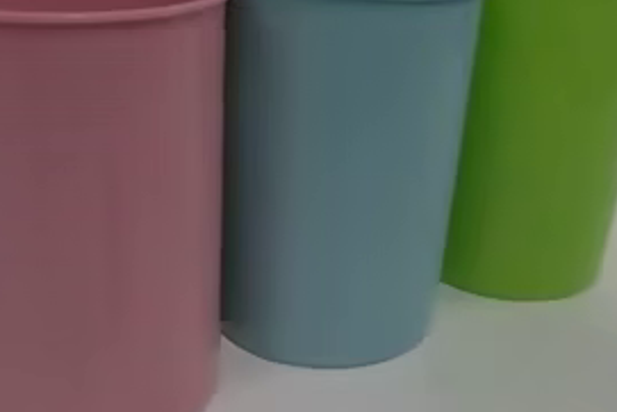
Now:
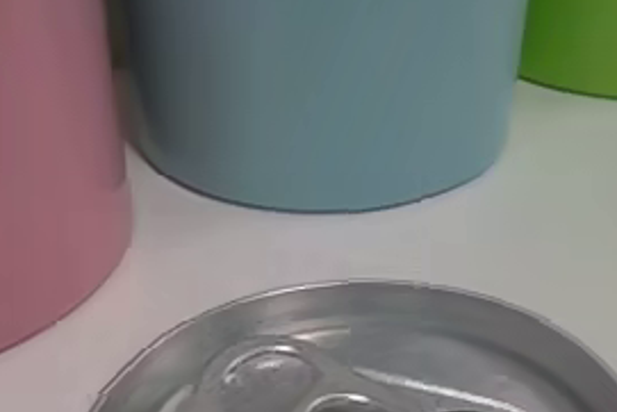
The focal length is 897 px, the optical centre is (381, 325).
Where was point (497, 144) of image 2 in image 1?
[427, 327]
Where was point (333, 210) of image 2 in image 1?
[331, 366]
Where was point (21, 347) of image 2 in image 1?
out of view
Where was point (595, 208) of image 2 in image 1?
[482, 367]
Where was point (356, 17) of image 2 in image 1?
[349, 266]
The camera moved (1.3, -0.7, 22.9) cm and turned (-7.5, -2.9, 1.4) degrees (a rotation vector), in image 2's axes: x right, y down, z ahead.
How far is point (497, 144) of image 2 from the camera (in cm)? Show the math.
Same point in image 1: (427, 327)
Lens distortion: small
Without the rotation = (427, 327) rotated by (7.5, 2.9, -1.4) degrees = (472, 207)
Parallax in y = 207 - 144 = 63 px
Pixels from centre = 207 - 325 = -118 px
Depth = (focal length * move down - pixels from centre * move ahead) / parallax = (897 * (-0.7) - (-118) * 22.9) / 63 = (-627.9 - (-2702.2)) / 63 = 2074.3 / 63 = 32.9 cm
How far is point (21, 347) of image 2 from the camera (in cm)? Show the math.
Same point in image 1: out of view, so can't triangulate
Estimated depth: about 25.2 cm
